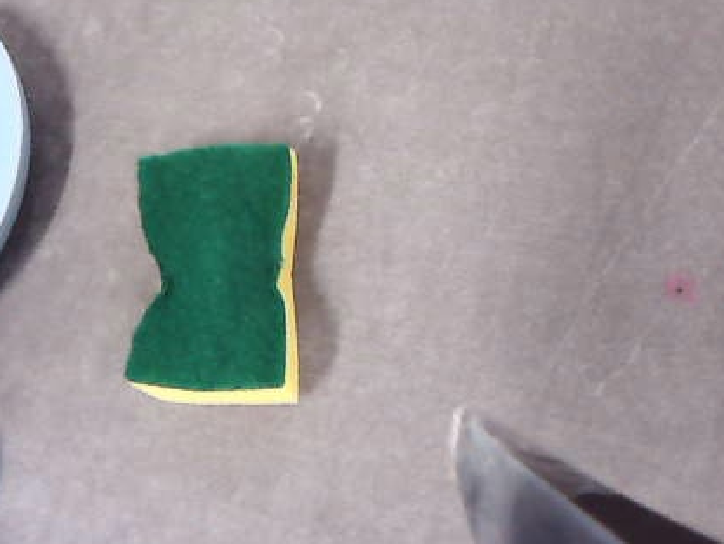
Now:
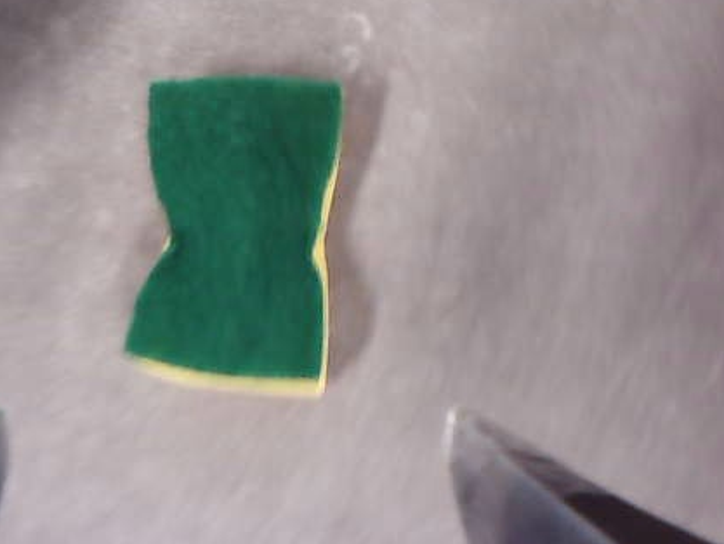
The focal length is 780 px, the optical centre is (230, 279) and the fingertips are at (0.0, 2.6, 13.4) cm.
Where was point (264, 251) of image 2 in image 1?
[234, 283]
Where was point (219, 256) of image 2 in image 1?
[197, 291]
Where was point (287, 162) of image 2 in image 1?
[249, 210]
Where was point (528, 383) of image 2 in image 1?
[472, 380]
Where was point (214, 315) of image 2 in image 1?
[194, 339]
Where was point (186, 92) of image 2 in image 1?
[165, 164]
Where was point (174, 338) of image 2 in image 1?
[163, 361]
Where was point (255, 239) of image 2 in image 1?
[225, 274]
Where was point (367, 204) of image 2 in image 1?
[326, 243]
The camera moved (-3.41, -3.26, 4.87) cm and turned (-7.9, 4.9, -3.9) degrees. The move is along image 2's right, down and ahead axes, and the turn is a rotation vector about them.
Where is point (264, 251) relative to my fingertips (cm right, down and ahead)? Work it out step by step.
Match in image 1: (234, 283)
Lens distortion: small
Corrected for the turn = (234, 283) rotated by (7.9, -4.9, 3.9) degrees = (170, 173)
Shift in x = 170 - 264 = -94 px
Pixels from centre = 170 - 230 = -60 px
Depth = (focal length * move right - pixels from centre * move ahead) / shift = (780 * (-3.41) - (-60) * 4.87) / (-94) = (-2659.8 - (-292.2)) / (-94) = -2367.6 / (-94) = 25.2 cm
Right of the camera = (x - centre x) * depth / focal length = (264 - 230) * 25.2 / 780 = 1.1 cm
Down from the camera = (y - centre y) * depth / focal length = (251 - 279) * 25.2 / 780 = -0.9 cm
Offset = (right, down, depth) - fingertips = (1.1, -0.9, 25.2) - (0.0, 2.6, 13.4) = (1.1, -3.5, 11.8) cm
Would the fingertips close on that exact spot? no
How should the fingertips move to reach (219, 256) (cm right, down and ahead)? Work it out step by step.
Match in image 1: (197, 291)
Lens distortion: small
Corrected for the turn = (197, 291) rotated by (7.9, -4.9, 3.9) degrees = (132, 178)
Shift in x = 132 - 219 = -87 px
Pixels from centre = 132 - 230 = -98 px
Depth = (focal length * move right - pixels from centre * move ahead) / shift = (780 * (-3.41) - (-98) * 4.87) / (-87) = (-2659.8 - (-477.26)) / (-87) = -2182.54 / (-87) = 25.1 cm
Right of the camera = (x - centre x) * depth / focal length = (219 - 230) * 25.1 / 780 = -0.4 cm
Down from the camera = (y - centre y) * depth / focal length = (256 - 279) * 25.1 / 780 = -0.7 cm
Offset = (right, down, depth) - fingertips = (-0.4, -0.7, 25.1) - (0.0, 2.6, 13.4) = (-0.4, -3.3, 11.7) cm
Would the fingertips close on that exact spot? no
